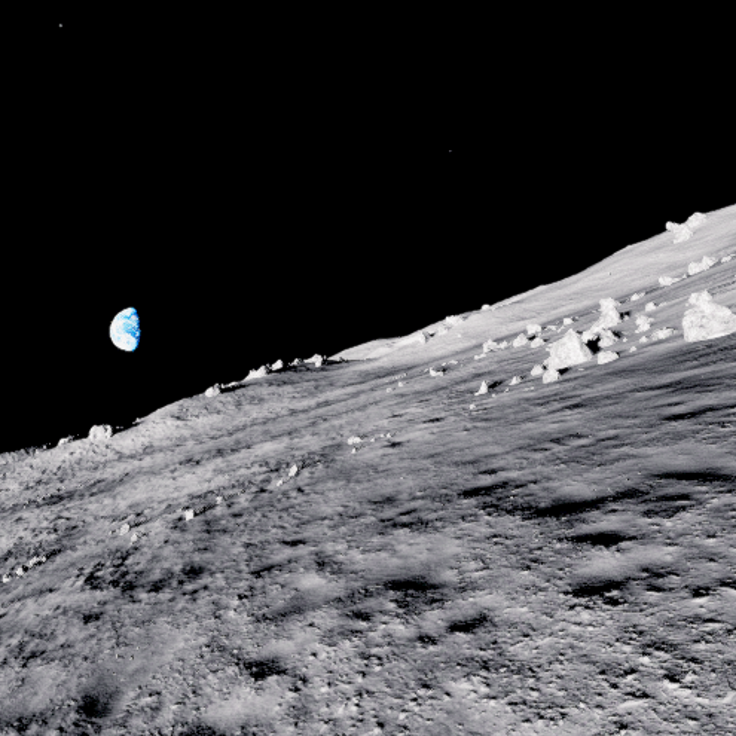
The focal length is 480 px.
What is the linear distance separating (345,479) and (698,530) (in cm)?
958

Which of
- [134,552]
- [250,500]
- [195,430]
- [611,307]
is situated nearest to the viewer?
[134,552]

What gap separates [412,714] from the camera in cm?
411

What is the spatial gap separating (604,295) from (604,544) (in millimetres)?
82120

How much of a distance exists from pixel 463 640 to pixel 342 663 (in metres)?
1.27

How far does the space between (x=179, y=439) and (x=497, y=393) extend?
5457 centimetres

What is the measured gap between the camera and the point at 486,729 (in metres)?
3.72

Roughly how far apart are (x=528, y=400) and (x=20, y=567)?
838 inches

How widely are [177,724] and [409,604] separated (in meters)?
2.67

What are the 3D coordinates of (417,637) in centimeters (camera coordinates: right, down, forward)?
(49, 274, 514)

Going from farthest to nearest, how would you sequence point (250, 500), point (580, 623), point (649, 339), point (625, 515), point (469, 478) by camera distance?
point (649, 339)
point (250, 500)
point (469, 478)
point (625, 515)
point (580, 623)

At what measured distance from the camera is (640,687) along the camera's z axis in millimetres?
3637

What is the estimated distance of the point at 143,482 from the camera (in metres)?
33.7

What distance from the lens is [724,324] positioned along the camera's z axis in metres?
15.8

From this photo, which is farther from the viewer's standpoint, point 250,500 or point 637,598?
point 250,500

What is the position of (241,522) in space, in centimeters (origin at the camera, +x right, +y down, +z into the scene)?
(-342, 411, 1303)

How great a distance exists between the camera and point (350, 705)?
14.6ft

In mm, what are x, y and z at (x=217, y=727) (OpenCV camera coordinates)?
(-1445, 3413, 4786)

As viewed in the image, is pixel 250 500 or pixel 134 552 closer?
pixel 134 552

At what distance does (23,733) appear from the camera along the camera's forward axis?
234 inches

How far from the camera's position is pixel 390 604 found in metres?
5.99

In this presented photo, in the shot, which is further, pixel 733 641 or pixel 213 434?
pixel 213 434

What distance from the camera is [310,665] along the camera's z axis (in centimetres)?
529
